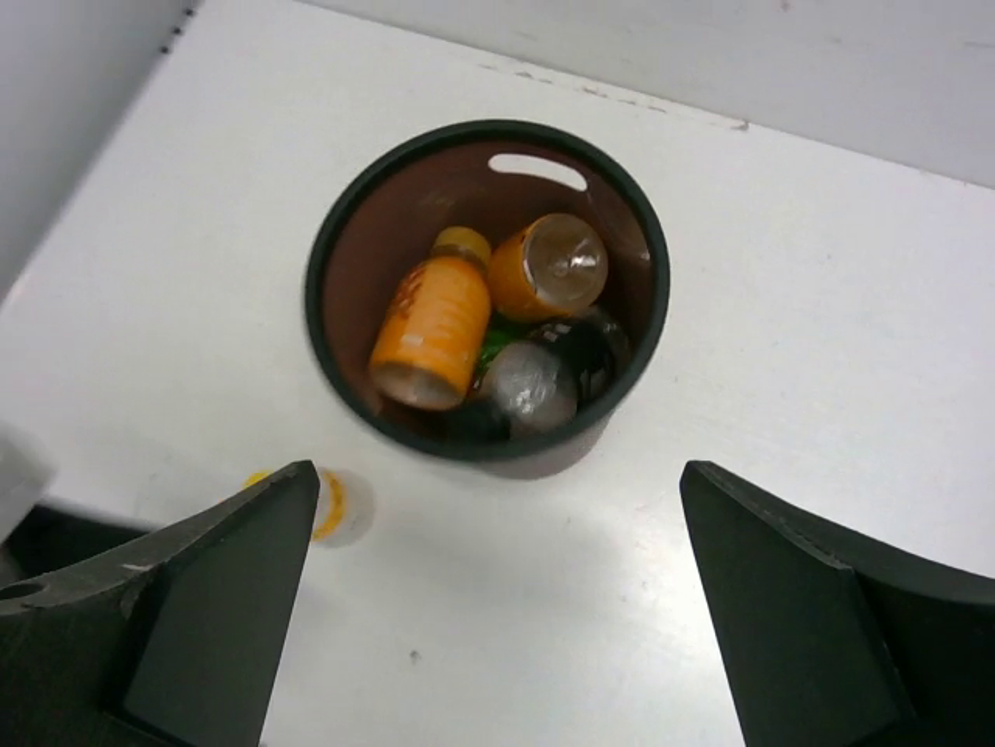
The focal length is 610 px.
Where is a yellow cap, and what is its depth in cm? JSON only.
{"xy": [457, 237], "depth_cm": 41.2}
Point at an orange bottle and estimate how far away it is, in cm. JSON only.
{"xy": [429, 341], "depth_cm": 36.8}
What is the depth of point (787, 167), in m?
0.581
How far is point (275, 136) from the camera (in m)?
0.661
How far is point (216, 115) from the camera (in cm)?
67.7
